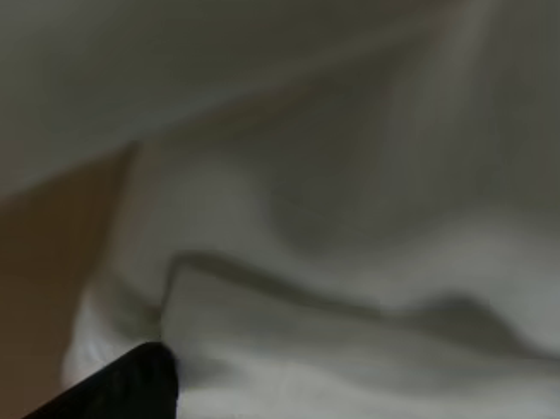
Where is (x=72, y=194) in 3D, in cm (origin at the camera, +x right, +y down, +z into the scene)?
(-3.8, -0.3, 11.2)

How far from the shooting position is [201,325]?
0.397 feet

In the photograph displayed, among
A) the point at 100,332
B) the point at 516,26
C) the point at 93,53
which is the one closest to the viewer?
the point at 516,26

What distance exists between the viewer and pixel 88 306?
0.413 ft

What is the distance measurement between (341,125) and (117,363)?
0.05m

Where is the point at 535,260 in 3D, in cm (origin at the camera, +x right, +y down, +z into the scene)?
(4.6, 0.9, 9.5)

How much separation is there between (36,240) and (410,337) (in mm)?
76

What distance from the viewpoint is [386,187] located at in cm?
9.5

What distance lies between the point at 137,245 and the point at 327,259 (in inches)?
1.46

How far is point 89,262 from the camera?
0.12 meters

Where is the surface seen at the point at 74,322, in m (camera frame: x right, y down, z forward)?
(-0.042, 0.024, 0.129)

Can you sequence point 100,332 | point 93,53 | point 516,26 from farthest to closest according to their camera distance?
1. point 100,332
2. point 93,53
3. point 516,26

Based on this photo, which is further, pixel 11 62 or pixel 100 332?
pixel 100 332

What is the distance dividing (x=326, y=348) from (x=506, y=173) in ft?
0.17

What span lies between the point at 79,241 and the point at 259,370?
0.04 metres

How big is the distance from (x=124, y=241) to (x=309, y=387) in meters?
0.05

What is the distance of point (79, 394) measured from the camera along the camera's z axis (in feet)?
0.26

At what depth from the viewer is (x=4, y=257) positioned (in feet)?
0.41

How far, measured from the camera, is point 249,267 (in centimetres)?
11.1

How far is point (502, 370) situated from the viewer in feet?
0.36

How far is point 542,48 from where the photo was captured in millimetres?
77

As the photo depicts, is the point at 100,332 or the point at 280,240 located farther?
the point at 100,332
